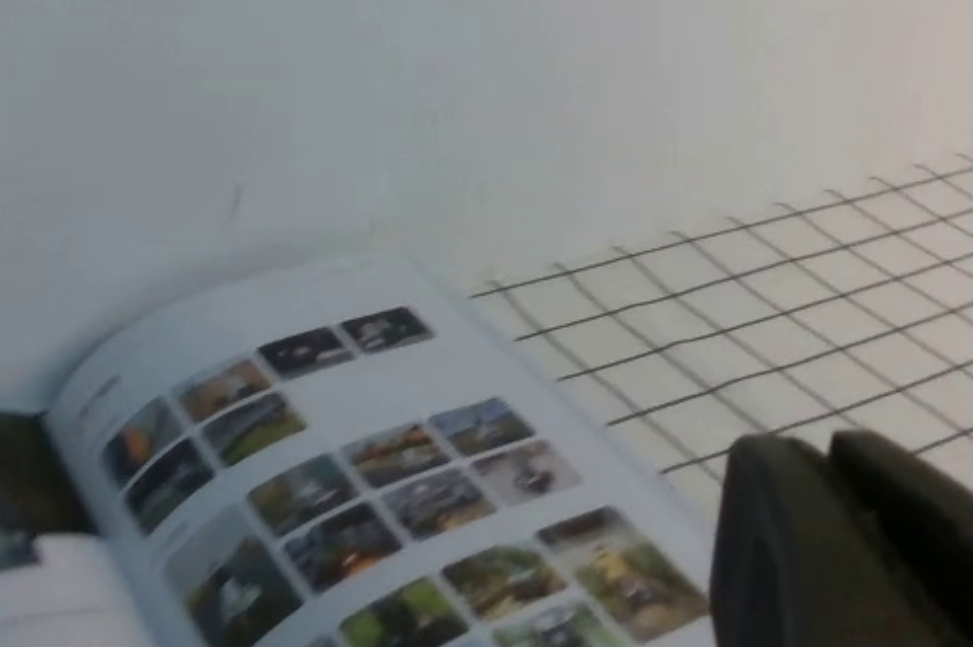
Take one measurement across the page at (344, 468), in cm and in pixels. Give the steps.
Real size ≈ 26.0 cm
Edges: (72, 468), (640, 468)
Apparent size = 640 − 72 = 568 px
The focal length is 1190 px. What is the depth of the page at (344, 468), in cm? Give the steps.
Depth = focal length × real size ÷ apparent size = 1190 × 26.0 ÷ 568 = 54.5 cm
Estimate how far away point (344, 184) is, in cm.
64.0
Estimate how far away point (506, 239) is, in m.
0.722
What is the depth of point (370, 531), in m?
0.475
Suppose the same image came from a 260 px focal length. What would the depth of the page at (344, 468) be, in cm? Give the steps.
Depth = focal length × real size ÷ apparent size = 260 × 26.0 ÷ 568 = 11.9 cm
